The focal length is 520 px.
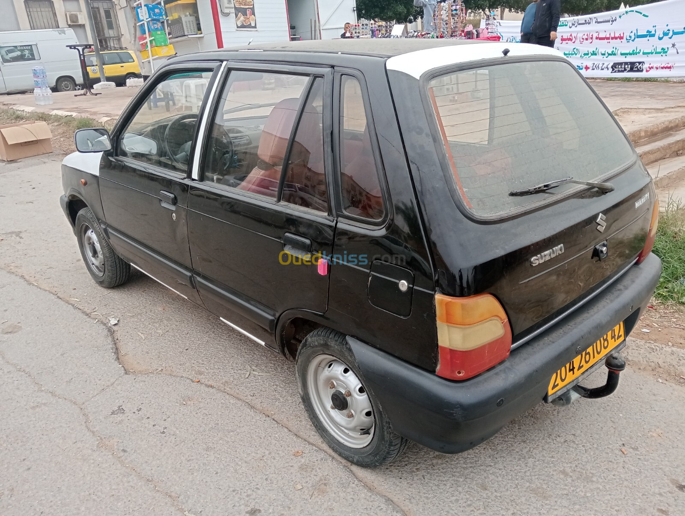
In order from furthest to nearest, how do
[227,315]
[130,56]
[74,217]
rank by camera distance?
[130,56] → [74,217] → [227,315]

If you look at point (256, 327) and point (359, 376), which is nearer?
point (359, 376)

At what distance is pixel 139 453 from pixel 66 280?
2.51m

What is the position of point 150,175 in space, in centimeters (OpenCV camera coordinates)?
(-116, -50, 314)

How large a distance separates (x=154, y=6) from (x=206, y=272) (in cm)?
1353

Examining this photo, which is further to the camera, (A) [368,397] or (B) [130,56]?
(B) [130,56]

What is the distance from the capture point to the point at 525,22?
9.02 meters

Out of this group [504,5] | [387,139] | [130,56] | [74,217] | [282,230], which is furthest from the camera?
[504,5]

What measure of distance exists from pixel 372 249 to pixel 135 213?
2076mm

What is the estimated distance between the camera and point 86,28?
31.6m

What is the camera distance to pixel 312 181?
221 cm

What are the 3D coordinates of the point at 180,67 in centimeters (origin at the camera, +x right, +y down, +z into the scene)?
(-94, -110, 300)

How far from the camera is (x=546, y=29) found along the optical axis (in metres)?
8.23

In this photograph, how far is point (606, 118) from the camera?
8.46ft

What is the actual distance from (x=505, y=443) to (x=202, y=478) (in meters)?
1.43

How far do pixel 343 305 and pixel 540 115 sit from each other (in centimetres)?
121

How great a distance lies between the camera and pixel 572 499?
84.6 inches

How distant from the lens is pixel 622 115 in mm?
7570

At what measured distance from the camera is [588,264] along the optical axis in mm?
2148

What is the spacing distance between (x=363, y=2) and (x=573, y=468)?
3717 centimetres

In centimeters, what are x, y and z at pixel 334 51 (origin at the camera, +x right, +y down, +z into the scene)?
(-4, -91, 227)

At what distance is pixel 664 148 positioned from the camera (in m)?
6.20
